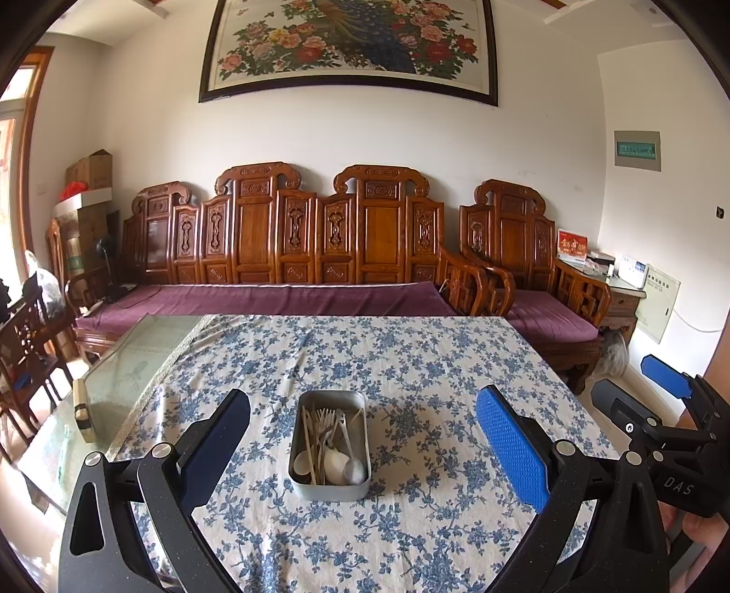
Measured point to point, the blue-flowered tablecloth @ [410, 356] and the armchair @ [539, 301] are 1.07 meters apart.
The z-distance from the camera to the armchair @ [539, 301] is 1.35 meters.
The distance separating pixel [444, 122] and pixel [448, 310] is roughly 1.08 meters.
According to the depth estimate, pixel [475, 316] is 1.05 meters from the camera.
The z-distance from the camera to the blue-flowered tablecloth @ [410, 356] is 0.72 meters.
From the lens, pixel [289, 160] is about 1.42 meters away.
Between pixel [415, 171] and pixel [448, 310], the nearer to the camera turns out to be pixel [448, 310].
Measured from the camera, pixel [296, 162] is 1.43 meters away.
